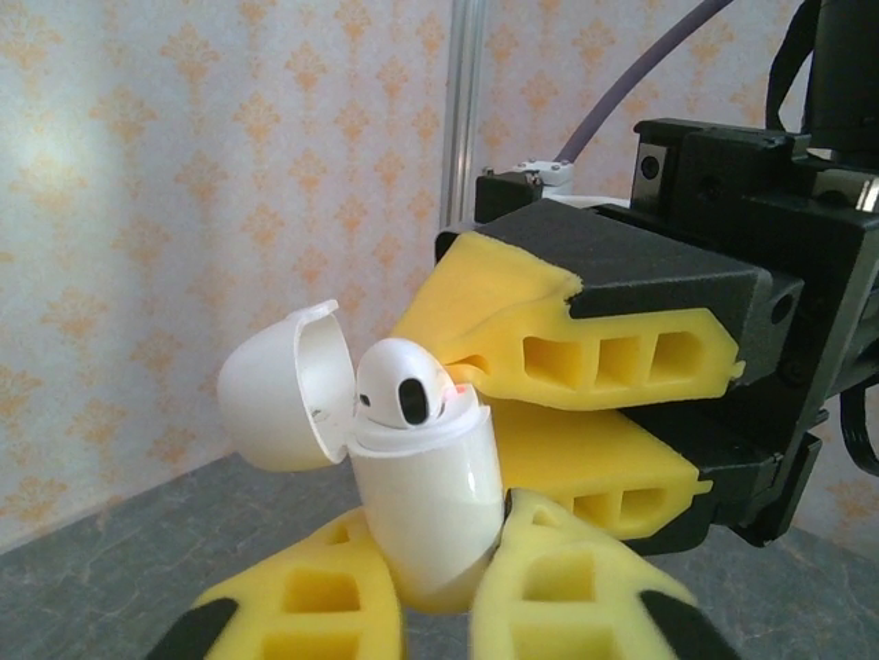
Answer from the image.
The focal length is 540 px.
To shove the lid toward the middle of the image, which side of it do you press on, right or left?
Left.

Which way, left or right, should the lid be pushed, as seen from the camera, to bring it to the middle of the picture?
Right.

